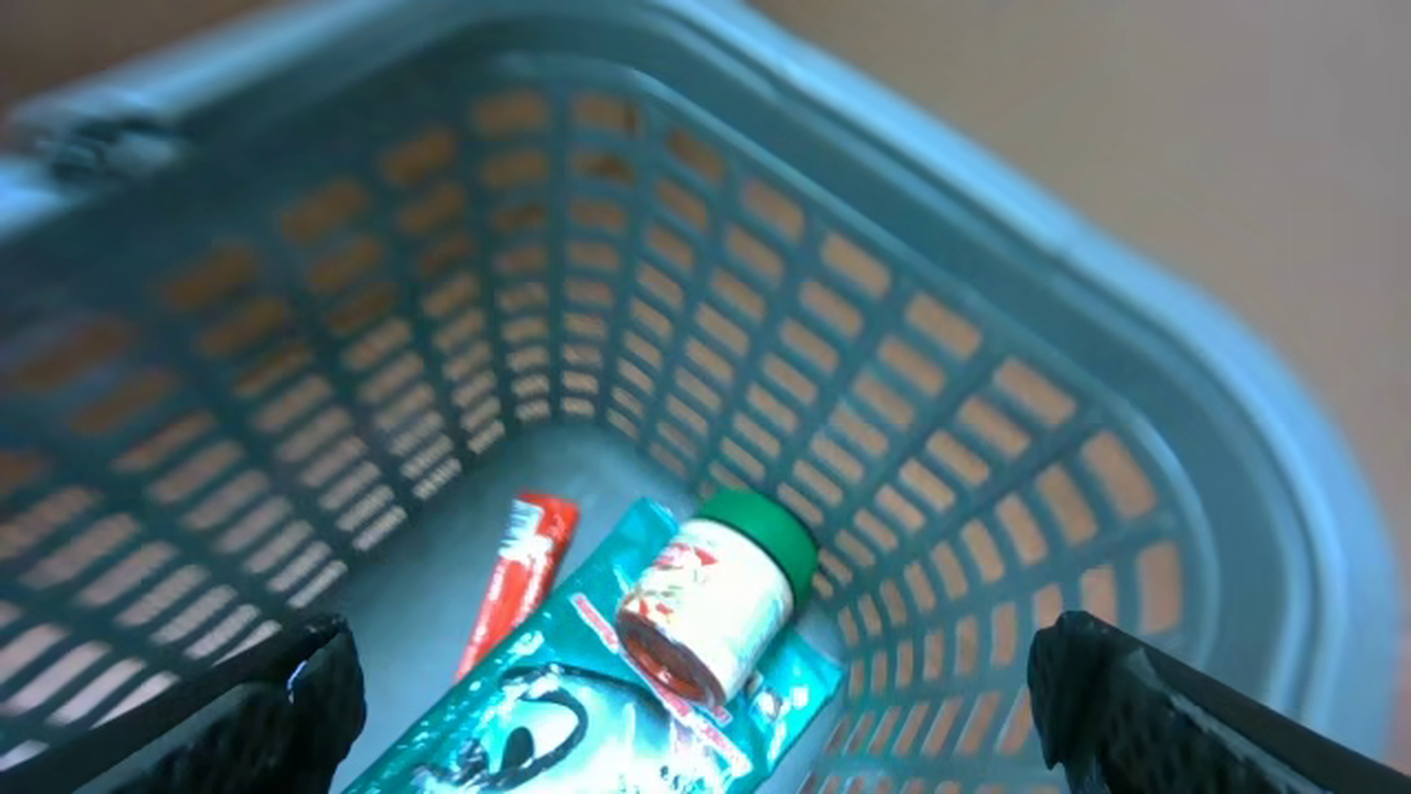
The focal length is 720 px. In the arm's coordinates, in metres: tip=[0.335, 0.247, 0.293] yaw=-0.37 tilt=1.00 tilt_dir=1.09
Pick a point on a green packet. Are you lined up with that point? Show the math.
Green packet: at (556, 720)
Going straight down, the gripper lands at: (608, 770)
Gap right in the image: about -0.025 m
Gap up in the image: about 0.020 m
Image right, in the arm's axes = (cos(yaw), sin(yaw)) = (cos(-0.37), sin(-0.37)) = (0.932, -0.362)
Image up, in the arm's axes = (-sin(yaw), cos(yaw)) = (0.362, 0.932)
Move = gap right * image right + gap up * image up = -0.025 * (0.932, -0.362) + 0.020 * (0.362, 0.932) = (-0.016, 0.028) m
New position = tip + move = (0.335, 0.247) + (-0.016, 0.028) = (0.319, 0.275) m
Length of the move = sqrt((-0.016)^2 + 0.028^2) = 0.032 m
Lined up (within 0.02 m)? 0.032 >= 0.02, so no
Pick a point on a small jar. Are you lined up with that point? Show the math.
Small jar: at (717, 594)
Going straight down, the gripper lands at: (608, 770)
Gap right in the image: about 0.040 m
Gap up in the image: about 0.068 m
Image right, in the arm's axes = (cos(yaw), sin(yaw)) = (cos(-0.37), sin(-0.37)) = (0.932, -0.362)
Image up, in the arm's axes = (-sin(yaw), cos(yaw)) = (0.362, 0.932)
Move = gap right * image right + gap up * image up = 0.040 * (0.932, -0.362) + 0.068 * (0.362, 0.932) = (0.062, 0.049) m
New position = tip + move = (0.335, 0.247) + (0.062, 0.049) = (0.397, 0.296) m
Length of the move = sqrt(0.062^2 + 0.049^2) = 0.079 m
Lined up (within 0.02 m)? 0.079 >= 0.02, so no
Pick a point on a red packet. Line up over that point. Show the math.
Red packet: at (541, 514)
Going straight down, the gripper lands at: (608, 770)
Gap right in the image: about -0.044 m
Gap up in the image: about 0.120 m
Image right, in the arm's axes = (cos(yaw), sin(yaw)) = (cos(-0.37), sin(-0.37)) = (0.932, -0.362)
Image up, in the arm's axes = (-sin(yaw), cos(yaw)) = (0.362, 0.932)
Move = gap right * image right + gap up * image up = -0.044 * (0.932, -0.362) + 0.120 * (0.362, 0.932) = (0.002, 0.128) m
New position = tip + move = (0.335, 0.247) + (0.002, 0.128) = (0.337, 0.375) m
Length of the move = sqrt(0.002^2 + 0.128^2) = 0.128 m
Lined up before the move (within 0.02 m)? 0.128 >= 0.02, so no
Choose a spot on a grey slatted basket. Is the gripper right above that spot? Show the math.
Grey slatted basket: at (497, 219)
Going straight down, the gripper lands at: (608, 770)
Gap right in the image: about -0.062 m
Gap up in the image: about 0.172 m
Image right, in the arm's axes = (cos(yaw), sin(yaw)) = (cos(-0.37), sin(-0.37)) = (0.932, -0.362)
Image up, in the arm's axes = (-sin(yaw), cos(yaw)) = (0.362, 0.932)
Move = gap right * image right + gap up * image up = -0.062 * (0.932, -0.362) + 0.172 * (0.362, 0.932) = (0.004, 0.183) m
New position = tip + move = (0.335, 0.247) + (0.004, 0.183) = (0.339, 0.430) m
Length of the move = sqrt(0.004^2 + 0.183^2) = 0.183 m
Lined up (within 0.02 m)? 0.183 >= 0.02, so no
